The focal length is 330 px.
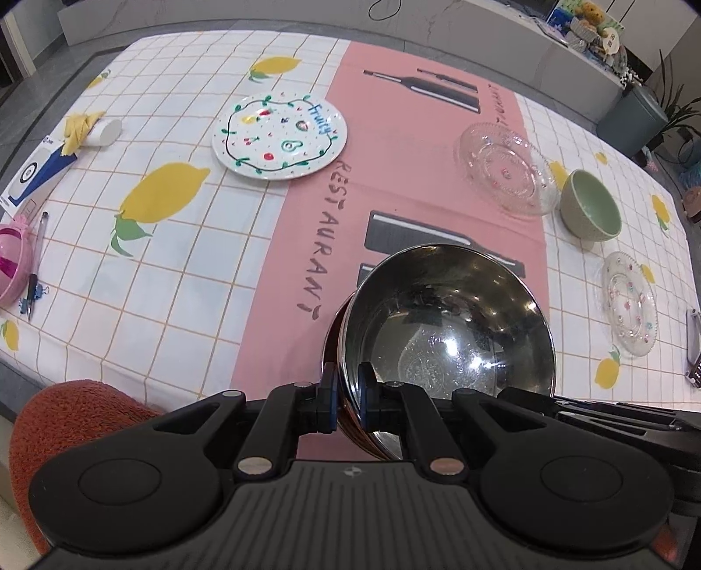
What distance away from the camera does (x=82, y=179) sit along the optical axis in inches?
10.79

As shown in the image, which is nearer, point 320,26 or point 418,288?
point 418,288

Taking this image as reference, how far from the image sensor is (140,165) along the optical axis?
28.9cm

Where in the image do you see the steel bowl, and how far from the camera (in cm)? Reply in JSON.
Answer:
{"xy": [446, 324], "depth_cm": 19.8}

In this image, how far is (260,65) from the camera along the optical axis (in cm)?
36.6

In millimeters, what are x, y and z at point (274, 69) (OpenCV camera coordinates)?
(-106, -310, 366)

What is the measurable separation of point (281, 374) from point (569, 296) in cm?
32.0

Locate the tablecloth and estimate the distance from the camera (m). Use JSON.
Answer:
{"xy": [184, 272], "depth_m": 0.262}

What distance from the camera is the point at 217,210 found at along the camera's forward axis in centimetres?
28.5

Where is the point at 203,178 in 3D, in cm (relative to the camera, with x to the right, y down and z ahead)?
(-15.0, -11.7, 29.5)

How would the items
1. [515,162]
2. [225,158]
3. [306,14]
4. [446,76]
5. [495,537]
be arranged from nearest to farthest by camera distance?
[495,537], [225,158], [515,162], [446,76], [306,14]

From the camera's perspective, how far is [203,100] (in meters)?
0.331

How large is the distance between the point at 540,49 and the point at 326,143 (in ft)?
4.682

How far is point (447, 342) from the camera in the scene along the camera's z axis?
0.641ft

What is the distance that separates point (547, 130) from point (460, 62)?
3.434 ft

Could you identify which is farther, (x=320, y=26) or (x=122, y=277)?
(x=320, y=26)

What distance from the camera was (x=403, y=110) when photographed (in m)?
0.365

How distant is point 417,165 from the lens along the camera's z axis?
337 mm

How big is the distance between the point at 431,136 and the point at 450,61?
3.820 feet
